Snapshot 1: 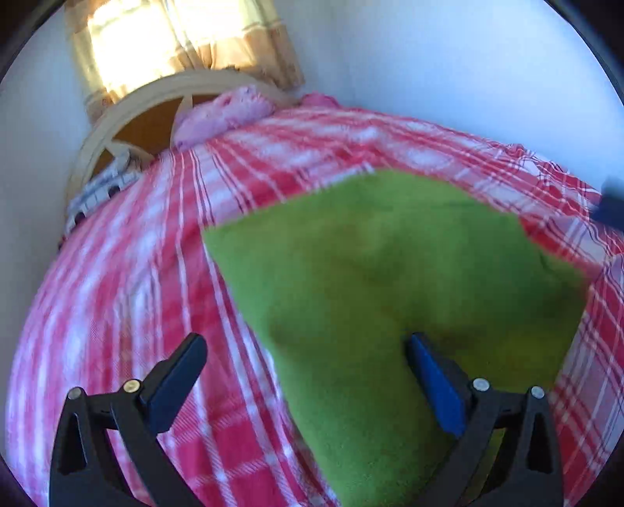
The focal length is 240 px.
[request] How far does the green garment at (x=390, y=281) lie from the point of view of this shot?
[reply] 5.4 inches.
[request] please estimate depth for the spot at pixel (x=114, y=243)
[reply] 17.4 inches.
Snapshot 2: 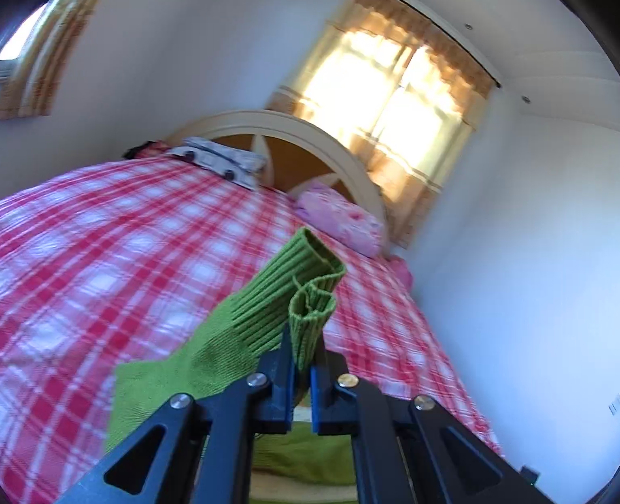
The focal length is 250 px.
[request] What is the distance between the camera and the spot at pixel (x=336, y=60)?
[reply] 55.5 inches.
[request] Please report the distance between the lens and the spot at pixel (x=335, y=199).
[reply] 62.1 inches.
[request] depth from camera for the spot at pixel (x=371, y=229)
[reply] 59.0 inches.
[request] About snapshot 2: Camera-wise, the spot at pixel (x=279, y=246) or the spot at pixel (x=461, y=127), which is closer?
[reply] The spot at pixel (x=279, y=246).
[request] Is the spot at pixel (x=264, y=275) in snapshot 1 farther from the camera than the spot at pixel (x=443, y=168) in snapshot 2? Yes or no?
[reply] No.
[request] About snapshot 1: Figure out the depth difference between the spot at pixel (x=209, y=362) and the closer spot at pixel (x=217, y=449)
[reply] 2.2 inches.
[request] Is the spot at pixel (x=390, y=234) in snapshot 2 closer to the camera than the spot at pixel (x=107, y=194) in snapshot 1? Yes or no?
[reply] No.
